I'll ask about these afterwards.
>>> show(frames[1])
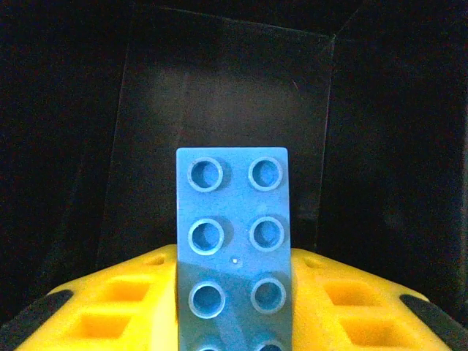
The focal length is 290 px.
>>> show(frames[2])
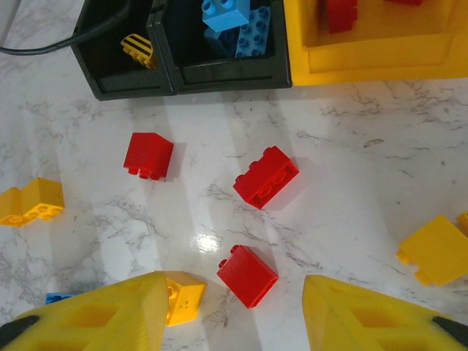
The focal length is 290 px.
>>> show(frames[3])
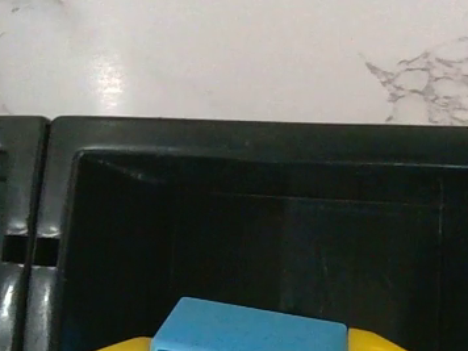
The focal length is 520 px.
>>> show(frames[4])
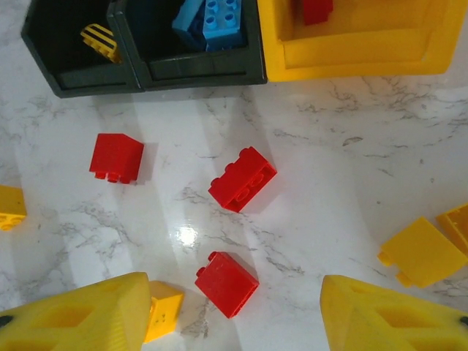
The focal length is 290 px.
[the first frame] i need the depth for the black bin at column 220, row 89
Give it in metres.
0.134 metres
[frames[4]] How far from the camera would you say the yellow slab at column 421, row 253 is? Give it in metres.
0.166 metres
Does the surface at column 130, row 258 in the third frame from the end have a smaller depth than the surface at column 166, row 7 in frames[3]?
No
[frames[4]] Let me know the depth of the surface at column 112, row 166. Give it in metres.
0.260 metres
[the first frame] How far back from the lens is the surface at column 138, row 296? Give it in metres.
0.071 metres
